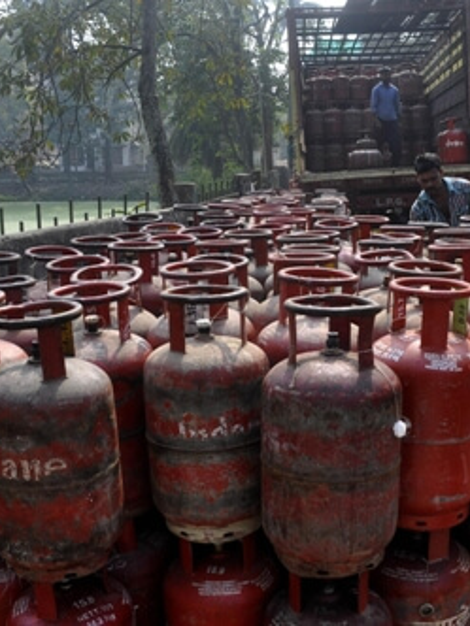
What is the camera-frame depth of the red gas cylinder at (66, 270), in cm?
360.4
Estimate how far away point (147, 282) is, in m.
3.701
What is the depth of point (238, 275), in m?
3.661
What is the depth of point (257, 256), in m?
4.395
